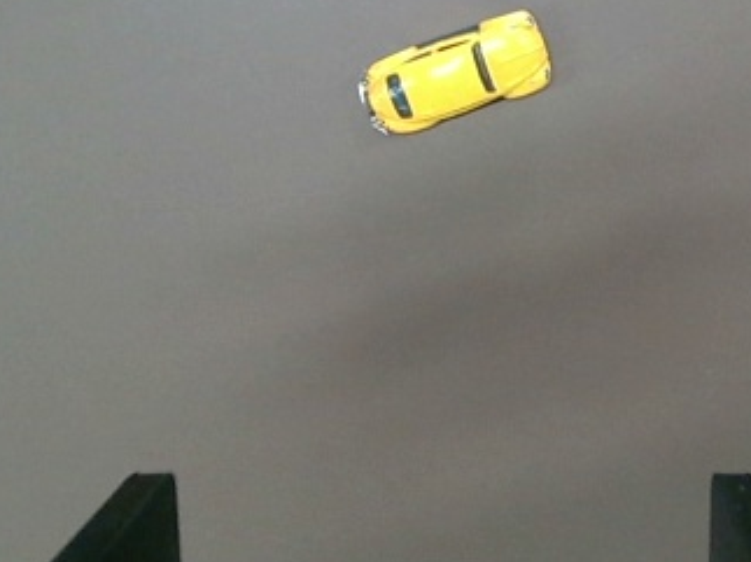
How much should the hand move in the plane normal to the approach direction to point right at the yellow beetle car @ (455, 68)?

0.02 m left and 0.08 m up.

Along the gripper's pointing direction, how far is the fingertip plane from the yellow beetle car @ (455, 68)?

0.35 m forward.

